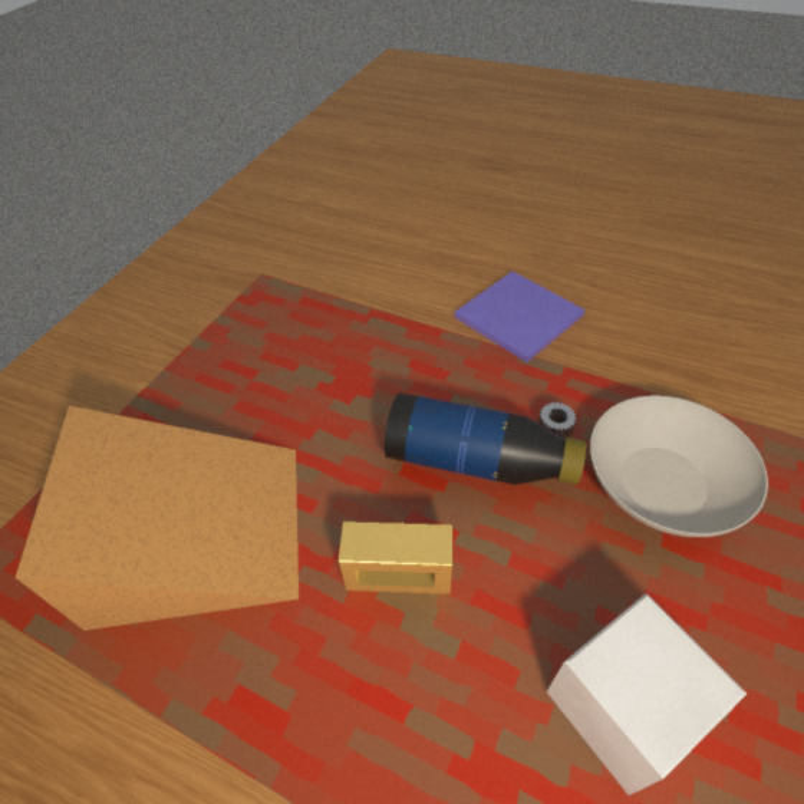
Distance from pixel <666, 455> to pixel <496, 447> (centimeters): 13
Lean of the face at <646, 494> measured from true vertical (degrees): 90
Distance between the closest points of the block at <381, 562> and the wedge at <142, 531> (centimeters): 3
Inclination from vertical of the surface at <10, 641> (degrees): 90
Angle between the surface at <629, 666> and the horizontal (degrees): 0
